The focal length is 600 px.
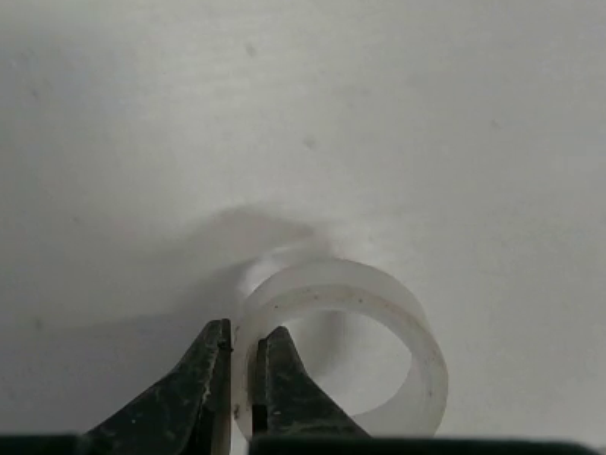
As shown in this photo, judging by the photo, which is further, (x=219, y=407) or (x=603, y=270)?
(x=603, y=270)

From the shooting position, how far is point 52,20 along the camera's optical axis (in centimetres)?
12.8

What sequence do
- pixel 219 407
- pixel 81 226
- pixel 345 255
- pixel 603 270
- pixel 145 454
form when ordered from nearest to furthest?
1. pixel 145 454
2. pixel 219 407
3. pixel 81 226
4. pixel 345 255
5. pixel 603 270

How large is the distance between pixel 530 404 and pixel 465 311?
48mm

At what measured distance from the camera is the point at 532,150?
18.2 centimetres

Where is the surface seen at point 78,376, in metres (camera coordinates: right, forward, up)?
(-0.056, 0.144, -0.037)

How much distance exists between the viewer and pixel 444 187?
0.567 feet

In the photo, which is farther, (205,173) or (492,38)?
(492,38)

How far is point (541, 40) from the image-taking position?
0.175 m

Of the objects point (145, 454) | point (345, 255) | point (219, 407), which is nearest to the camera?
point (145, 454)

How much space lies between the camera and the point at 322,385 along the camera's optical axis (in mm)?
170

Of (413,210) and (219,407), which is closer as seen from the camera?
(219,407)

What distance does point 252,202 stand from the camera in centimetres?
15.2

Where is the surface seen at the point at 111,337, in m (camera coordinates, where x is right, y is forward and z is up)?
(-0.048, 0.145, -0.027)

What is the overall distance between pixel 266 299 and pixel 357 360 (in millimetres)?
40

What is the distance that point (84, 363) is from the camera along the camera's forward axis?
143mm

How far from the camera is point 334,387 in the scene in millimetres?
172

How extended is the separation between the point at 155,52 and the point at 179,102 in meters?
0.012

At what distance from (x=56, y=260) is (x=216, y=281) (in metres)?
0.039

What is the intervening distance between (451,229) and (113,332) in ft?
0.325

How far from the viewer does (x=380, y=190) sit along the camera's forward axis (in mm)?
165

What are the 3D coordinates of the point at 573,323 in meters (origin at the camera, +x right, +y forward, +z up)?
(0.091, 0.203, -0.033)

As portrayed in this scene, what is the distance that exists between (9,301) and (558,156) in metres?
0.159
